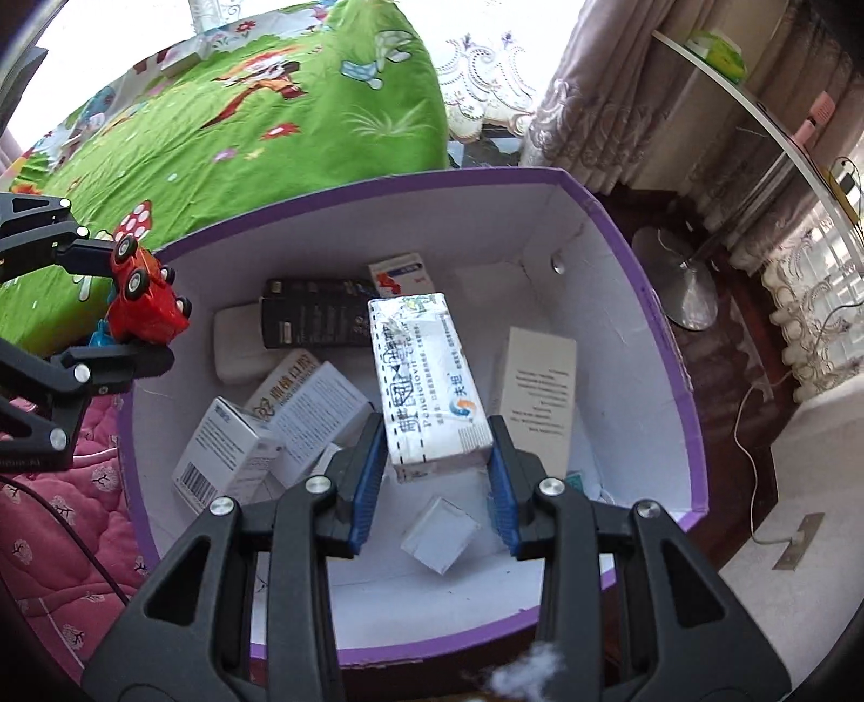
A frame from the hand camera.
What's the grasp width for the white box at (436, 423) (cm)?
=> Roughly 3.2cm.
